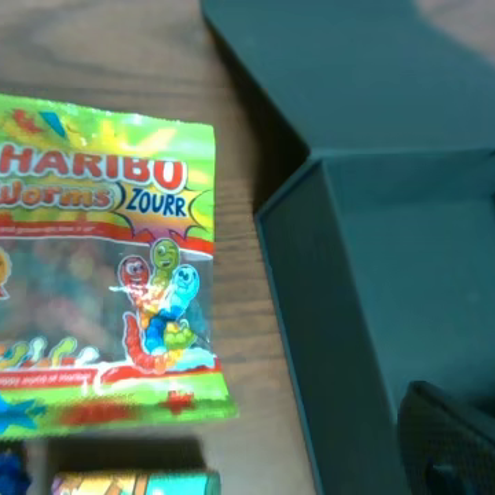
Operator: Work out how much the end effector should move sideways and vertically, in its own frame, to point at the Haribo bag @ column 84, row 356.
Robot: Left: 48mm, down: 72mm
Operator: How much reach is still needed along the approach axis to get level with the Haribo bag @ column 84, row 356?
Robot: 102mm
